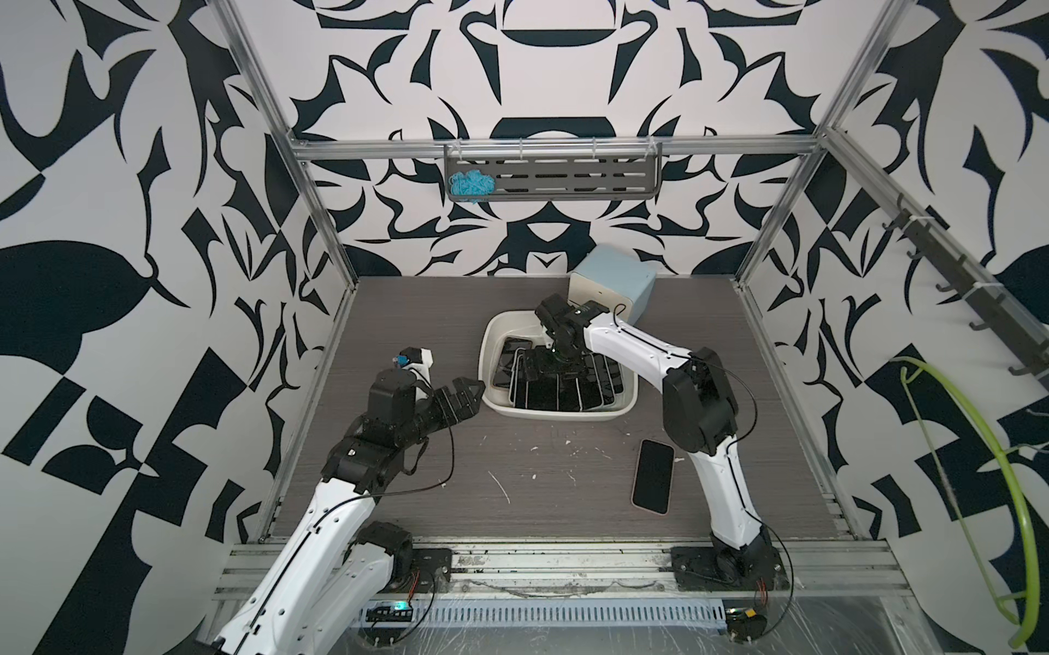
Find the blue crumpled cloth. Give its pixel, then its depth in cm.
(473, 185), 92.2 cm
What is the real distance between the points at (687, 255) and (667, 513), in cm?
71.8
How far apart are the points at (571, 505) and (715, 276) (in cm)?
80.3
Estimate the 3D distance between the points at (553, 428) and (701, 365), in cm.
42.2
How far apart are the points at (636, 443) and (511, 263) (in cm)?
61.7
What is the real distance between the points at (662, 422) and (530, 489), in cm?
36.9
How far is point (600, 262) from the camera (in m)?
1.044
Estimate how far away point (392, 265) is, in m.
1.230
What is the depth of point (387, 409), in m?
0.559
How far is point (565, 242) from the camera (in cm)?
116.1
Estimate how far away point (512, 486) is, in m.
0.854
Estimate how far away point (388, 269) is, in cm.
124.2
